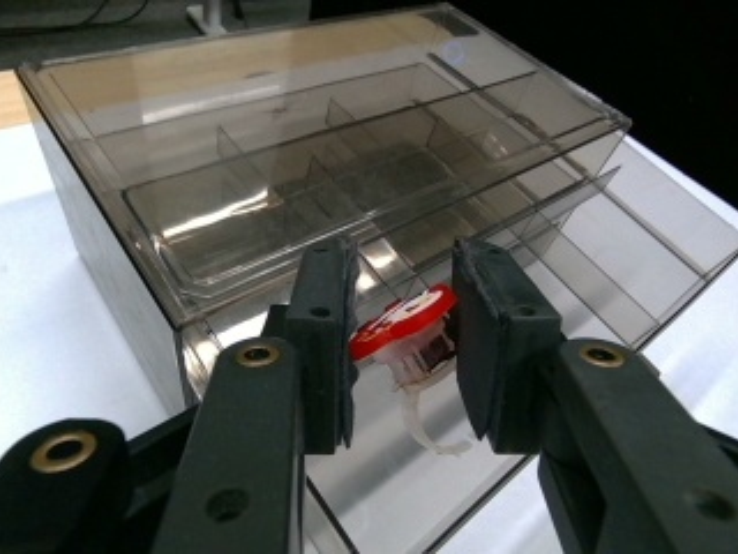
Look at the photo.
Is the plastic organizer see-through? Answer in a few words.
Yes, it is see-through.
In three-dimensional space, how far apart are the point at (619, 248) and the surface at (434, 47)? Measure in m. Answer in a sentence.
I'd say 0.156 m.
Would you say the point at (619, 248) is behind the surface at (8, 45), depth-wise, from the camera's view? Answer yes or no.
No
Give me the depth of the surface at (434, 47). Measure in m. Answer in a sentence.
That's 0.296 m.
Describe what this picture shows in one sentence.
A dark two-fingered gripper is at a small red, white and clear item in front of a see-through plastic organizer with divided compartments on a white surface.
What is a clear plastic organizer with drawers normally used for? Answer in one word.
Storage
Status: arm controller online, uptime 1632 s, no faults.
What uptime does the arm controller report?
The arm controller reports an uptime of 1632 s.
